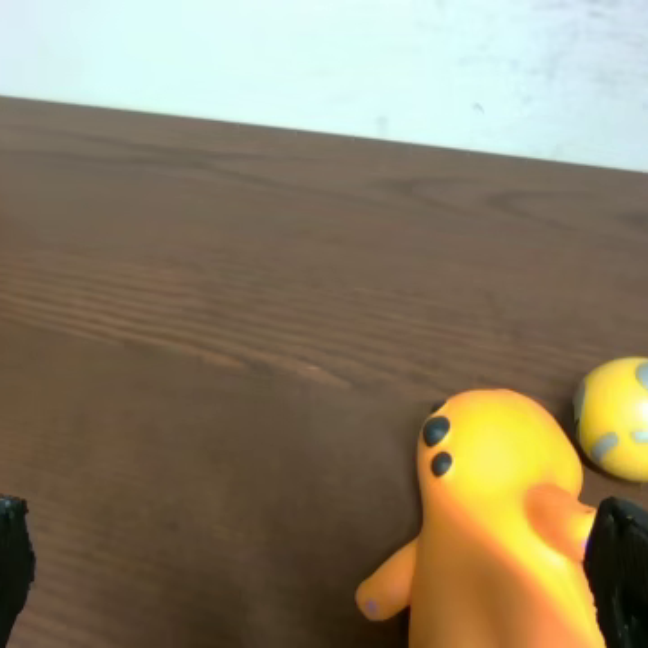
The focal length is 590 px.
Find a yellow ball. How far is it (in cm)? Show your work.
Location: (639, 404)
Edges: (643, 359), (643, 481)
Size in pixels = 481 - 359 = 122 px
Physical size ≈ 5.6 cm
Distance from the camera = focal length · physical size / size in pixels = 590 · 5.6 / 122 = 27.1 cm
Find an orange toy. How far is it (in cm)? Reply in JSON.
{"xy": [486, 575], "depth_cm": 18.8}
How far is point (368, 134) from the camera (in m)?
0.60
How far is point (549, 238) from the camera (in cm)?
45.8
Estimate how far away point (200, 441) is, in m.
0.30
